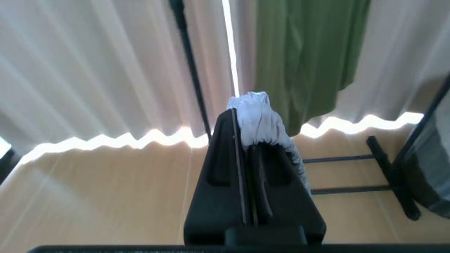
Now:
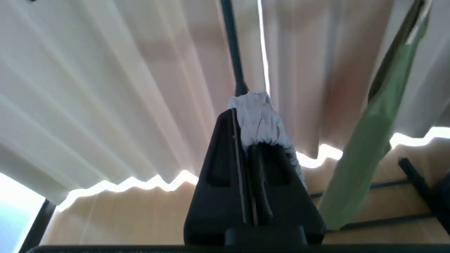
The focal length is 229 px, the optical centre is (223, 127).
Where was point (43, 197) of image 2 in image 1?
[10, 145]
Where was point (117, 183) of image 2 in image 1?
[87, 140]
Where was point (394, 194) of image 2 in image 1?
[356, 168]
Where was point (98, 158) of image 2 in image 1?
[63, 105]
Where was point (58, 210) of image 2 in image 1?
[22, 161]
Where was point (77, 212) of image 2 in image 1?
[41, 166]
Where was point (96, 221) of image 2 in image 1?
[58, 175]
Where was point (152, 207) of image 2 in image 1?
[116, 166]
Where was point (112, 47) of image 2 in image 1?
out of view
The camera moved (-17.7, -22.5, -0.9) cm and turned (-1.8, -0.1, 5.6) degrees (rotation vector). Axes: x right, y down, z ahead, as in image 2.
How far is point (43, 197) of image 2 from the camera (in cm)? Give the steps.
In image 1: (10, 145)
Lens distortion: small
With the camera's turn undone = (10, 145) rotated by (1.8, 0.1, -5.6) degrees = (14, 158)
Disparity in y = 158 - 197 = -39 px
Pixels from centre = 158 - 127 = 31 px
Depth = (focal length · move down - pixels from centre · move ahead) / disparity = (229 · (-22.5) - 31 · (-0.9)) / (-39) = (-5152.5 - (-27.9)) / (-39) = -5124.6 / (-39) = 131.4 cm
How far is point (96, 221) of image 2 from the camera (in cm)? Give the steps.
In image 1: (58, 175)
Lens distortion: small
With the camera's turn undone = (58, 175) rotated by (1.8, 0.1, -5.6) degrees = (65, 183)
Disparity in y = 183 - 221 = -38 px
Pixels from centre = 183 - 127 = 56 px
Depth = (focal length · move down - pixels from centre · move ahead) / disparity = (229 · (-22.5) - 56 · (-0.9)) / (-38) = (-5152.5 - (-50.4)) / (-38) = -5102.1 / (-38) = 134.3 cm
